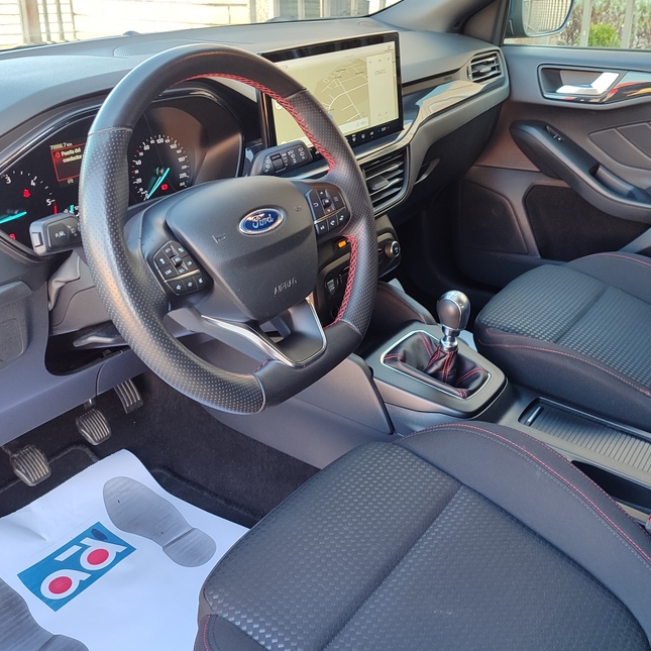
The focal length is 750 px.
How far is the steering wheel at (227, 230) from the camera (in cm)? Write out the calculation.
Edges: (227, 45), (227, 413)
True size ≈ 37.7 cm
Size in pixels = 413 - 45 = 368 px
Depth = focal length · true size / size in pixels = 750 · 37.7 / 368 = 76.8 cm
